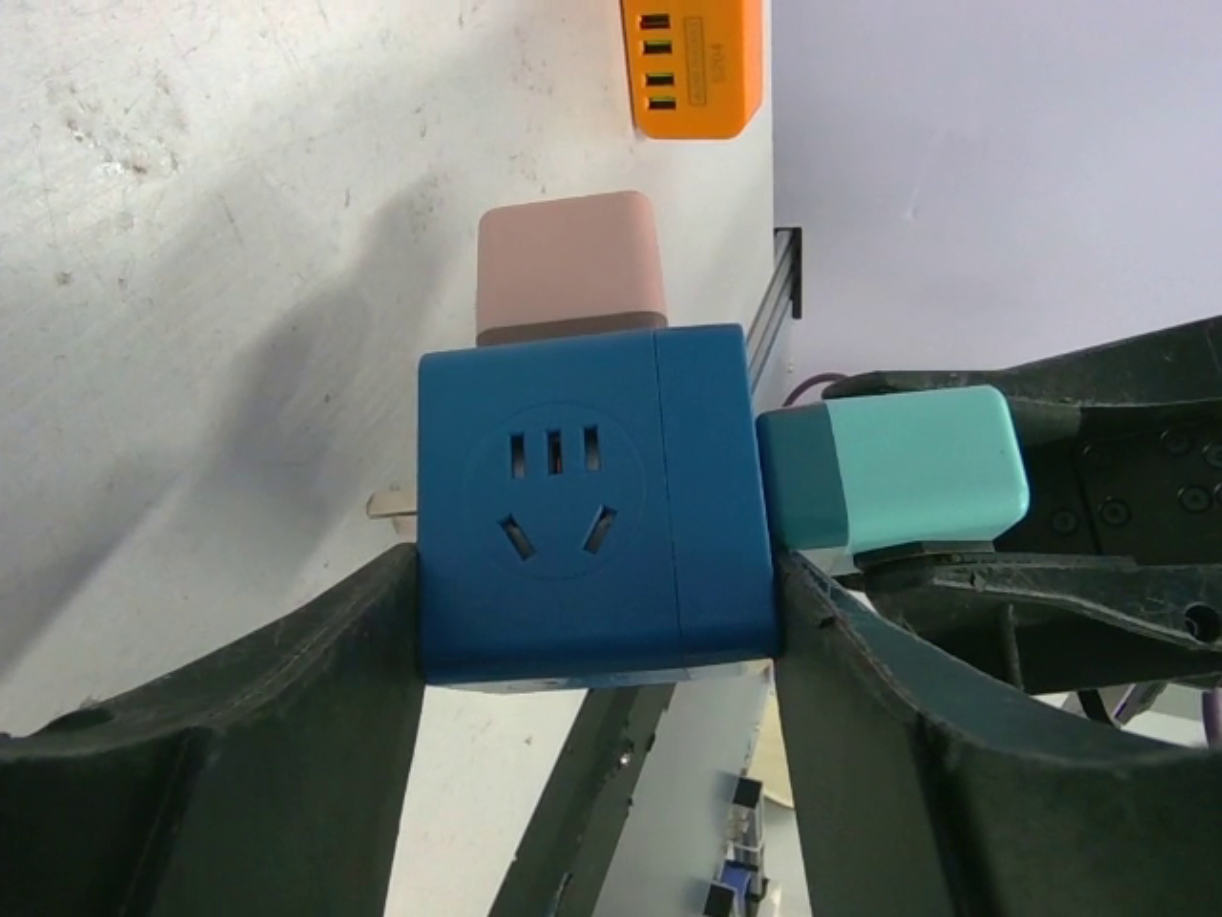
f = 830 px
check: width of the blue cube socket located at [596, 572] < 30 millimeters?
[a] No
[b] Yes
a
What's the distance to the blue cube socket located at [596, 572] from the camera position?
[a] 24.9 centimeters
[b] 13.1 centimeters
b
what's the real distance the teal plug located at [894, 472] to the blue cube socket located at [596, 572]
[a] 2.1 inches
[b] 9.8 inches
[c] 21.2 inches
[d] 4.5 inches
a
